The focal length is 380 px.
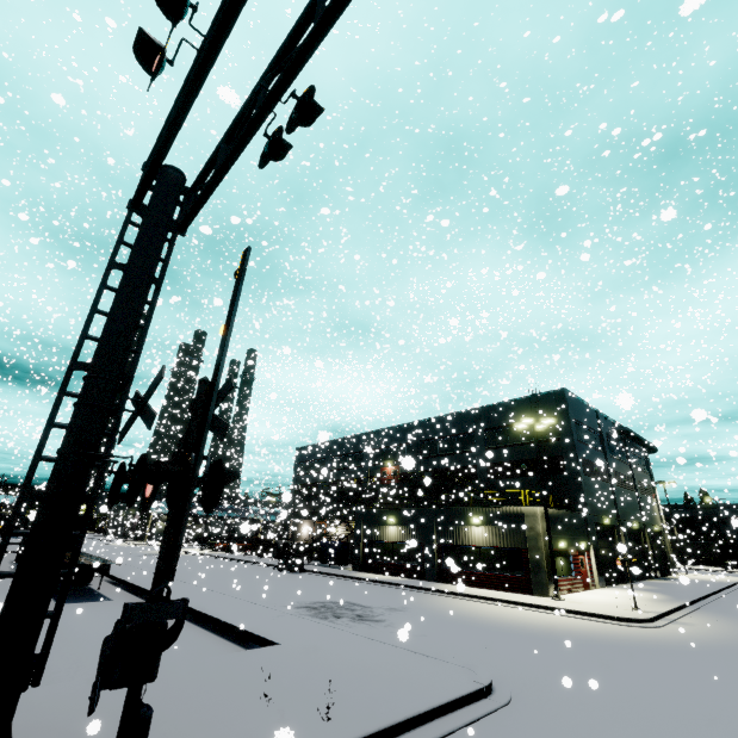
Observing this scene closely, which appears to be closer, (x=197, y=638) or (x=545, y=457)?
(x=197, y=638)

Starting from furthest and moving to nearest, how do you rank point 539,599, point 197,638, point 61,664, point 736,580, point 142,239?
point 736,580
point 539,599
point 197,638
point 61,664
point 142,239

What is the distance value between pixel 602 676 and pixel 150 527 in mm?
89929

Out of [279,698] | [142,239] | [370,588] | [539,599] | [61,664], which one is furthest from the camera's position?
[370,588]

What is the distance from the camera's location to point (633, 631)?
15101 millimetres

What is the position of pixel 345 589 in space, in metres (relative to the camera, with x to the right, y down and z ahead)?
(-1.44, 13.69, 23.61)

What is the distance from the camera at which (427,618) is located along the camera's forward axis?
53.1 feet

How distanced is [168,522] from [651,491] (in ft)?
177

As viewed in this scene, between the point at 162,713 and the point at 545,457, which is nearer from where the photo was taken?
the point at 162,713

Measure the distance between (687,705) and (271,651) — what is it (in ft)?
31.8

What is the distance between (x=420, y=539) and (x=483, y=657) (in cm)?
1861

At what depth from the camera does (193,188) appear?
23.9ft

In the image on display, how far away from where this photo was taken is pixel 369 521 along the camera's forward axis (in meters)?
33.5

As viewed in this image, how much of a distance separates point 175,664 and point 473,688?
6.72 meters

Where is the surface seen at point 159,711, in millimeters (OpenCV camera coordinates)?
(-3594, 5889, 6592)

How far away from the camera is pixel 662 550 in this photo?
41846 millimetres

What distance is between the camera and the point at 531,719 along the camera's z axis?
733 cm

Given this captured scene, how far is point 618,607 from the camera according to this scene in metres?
18.9

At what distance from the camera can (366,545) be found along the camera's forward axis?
32.9 m

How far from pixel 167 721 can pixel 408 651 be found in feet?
21.0

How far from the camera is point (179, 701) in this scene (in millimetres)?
6977

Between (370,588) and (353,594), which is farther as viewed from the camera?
(370,588)

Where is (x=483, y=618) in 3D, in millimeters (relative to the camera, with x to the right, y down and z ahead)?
(5018, 10913, 16591)
